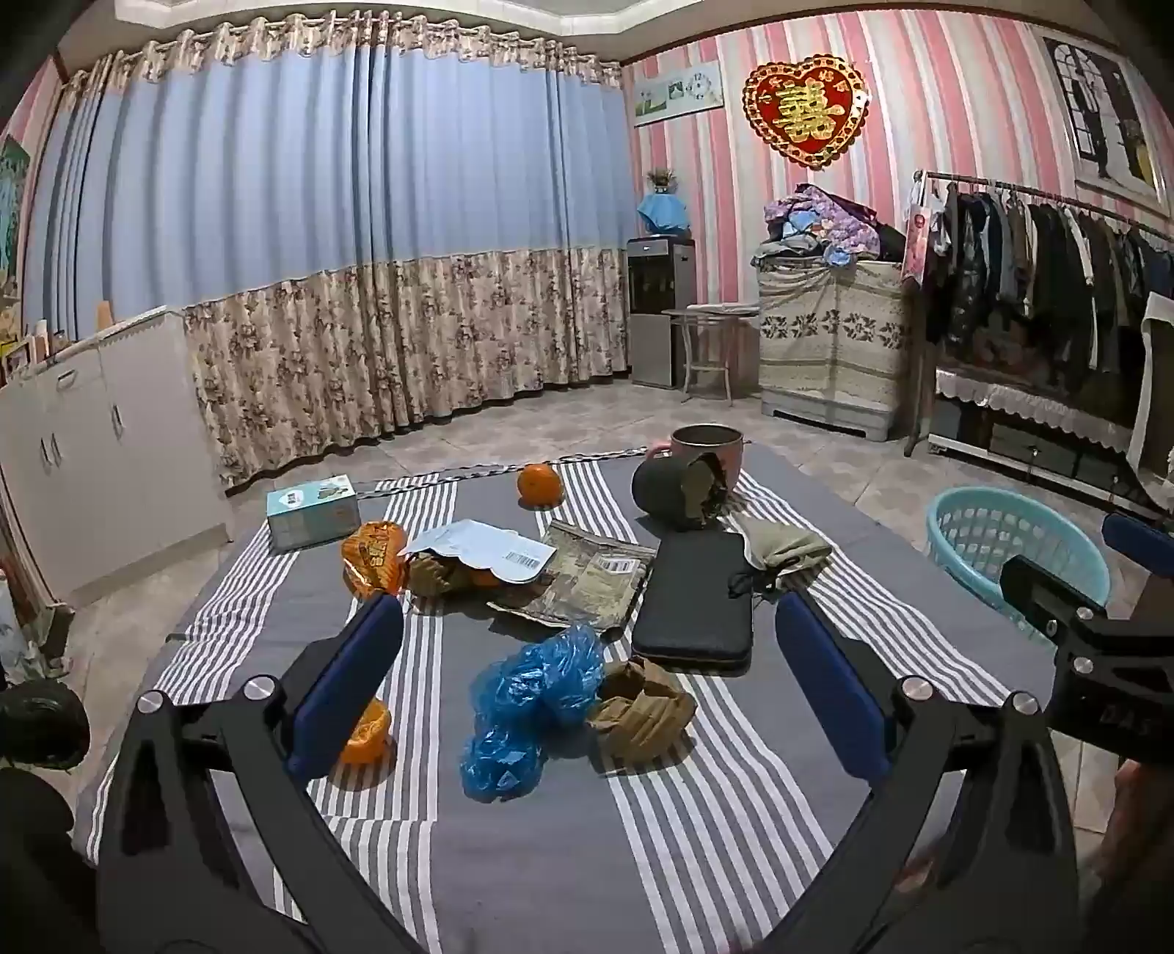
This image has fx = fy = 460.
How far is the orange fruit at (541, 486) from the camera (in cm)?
49.0
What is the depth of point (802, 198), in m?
1.81
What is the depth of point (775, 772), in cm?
17.9
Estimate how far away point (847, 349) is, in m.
1.83
